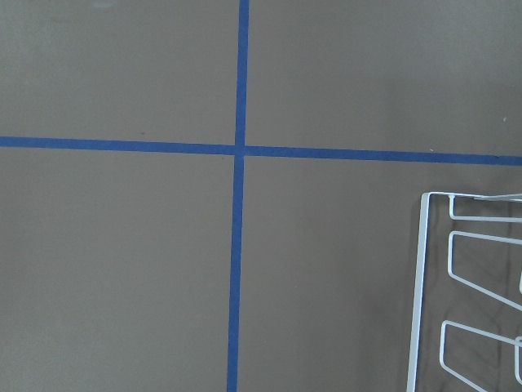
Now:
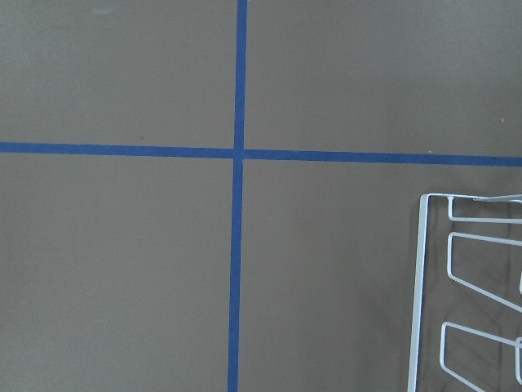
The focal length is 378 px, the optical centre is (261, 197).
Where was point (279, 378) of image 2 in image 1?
[278, 376]
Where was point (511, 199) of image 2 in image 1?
[512, 198]
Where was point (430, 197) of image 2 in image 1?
[431, 195]
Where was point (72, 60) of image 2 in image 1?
[73, 54]
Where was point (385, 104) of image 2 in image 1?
[387, 102]
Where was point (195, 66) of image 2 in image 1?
[196, 62]
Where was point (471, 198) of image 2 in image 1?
[473, 196]
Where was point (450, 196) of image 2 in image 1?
[451, 194]
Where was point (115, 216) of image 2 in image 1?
[115, 211]
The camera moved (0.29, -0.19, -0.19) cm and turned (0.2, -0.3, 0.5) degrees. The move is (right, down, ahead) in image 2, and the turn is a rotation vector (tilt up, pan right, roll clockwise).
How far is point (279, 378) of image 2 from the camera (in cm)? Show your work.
Same point in image 1: (278, 376)
Lens distortion: small
Corrected for the turn = (278, 376) rotated by (-0.2, 0.3, -0.5) degrees = (282, 378)
Parallax in x = 282 - 279 = 3 px, too small to triangulate
Estimated depth: about 37.7 cm
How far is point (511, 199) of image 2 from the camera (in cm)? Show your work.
Same point in image 1: (512, 198)
Lens distortion: small
Corrected for the turn = (512, 198) rotated by (-0.2, 0.3, -0.5) degrees = (515, 197)
Parallax in x = 515 - 511 = 4 px, too small to triangulate
Estimated depth: about 39.1 cm
